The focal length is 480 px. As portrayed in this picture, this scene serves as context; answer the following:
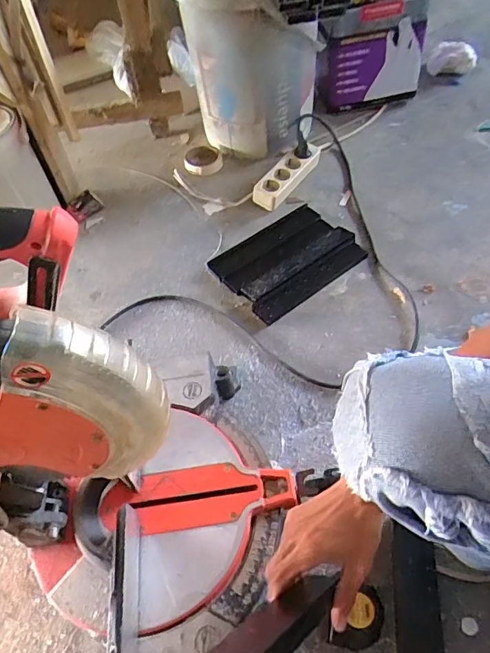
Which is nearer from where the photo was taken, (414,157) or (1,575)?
(1,575)

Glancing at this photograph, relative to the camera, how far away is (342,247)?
0.899m

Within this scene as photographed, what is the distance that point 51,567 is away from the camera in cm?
55.4

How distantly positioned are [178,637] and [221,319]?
48.2 cm

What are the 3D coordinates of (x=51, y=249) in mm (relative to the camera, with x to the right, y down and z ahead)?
(-146, -59, 361)

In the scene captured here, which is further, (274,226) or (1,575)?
(274,226)

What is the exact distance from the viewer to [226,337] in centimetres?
81.1

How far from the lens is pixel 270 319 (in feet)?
2.697

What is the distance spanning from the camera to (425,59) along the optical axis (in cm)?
111.1

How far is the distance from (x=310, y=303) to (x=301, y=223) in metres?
0.189

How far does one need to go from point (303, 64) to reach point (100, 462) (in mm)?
903

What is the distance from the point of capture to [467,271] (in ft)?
2.743

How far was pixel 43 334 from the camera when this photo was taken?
0.307 meters

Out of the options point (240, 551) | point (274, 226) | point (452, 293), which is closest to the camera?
point (240, 551)

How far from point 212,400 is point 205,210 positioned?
51.1 centimetres

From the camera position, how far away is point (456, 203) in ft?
3.099

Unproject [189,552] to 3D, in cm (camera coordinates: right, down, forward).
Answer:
(-6.4, 26.2, 55.2)

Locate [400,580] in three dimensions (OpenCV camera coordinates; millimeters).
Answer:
(186, 303, 567)

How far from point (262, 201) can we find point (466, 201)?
407 millimetres

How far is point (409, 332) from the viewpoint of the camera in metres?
0.788

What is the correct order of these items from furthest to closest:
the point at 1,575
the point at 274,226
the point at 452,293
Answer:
the point at 274,226 > the point at 452,293 > the point at 1,575

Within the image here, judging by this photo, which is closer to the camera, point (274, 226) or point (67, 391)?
point (67, 391)

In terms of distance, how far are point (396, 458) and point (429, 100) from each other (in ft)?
3.650
